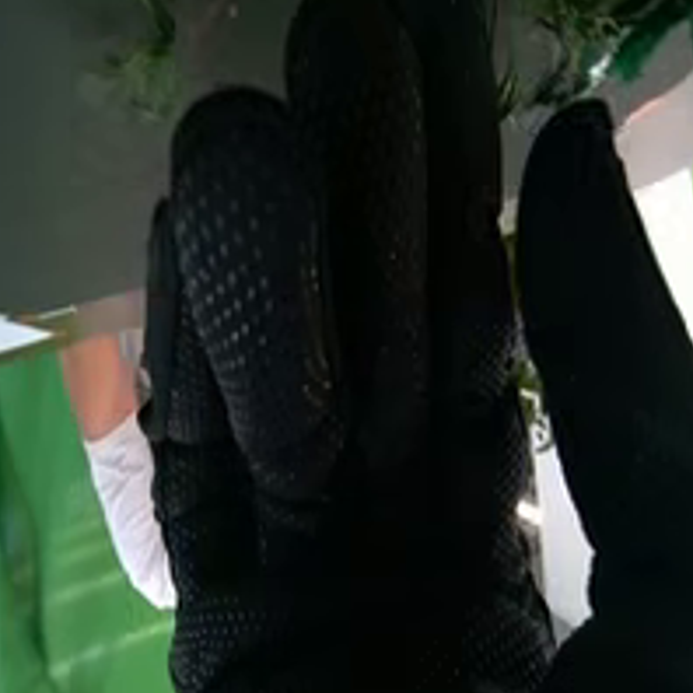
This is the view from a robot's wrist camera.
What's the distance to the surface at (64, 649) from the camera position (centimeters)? About 121.7 centimetres
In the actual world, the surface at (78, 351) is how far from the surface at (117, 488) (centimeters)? About 18.1 centimetres
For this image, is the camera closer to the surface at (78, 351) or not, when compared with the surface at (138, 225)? No
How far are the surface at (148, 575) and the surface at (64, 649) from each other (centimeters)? About 62.9 centimetres
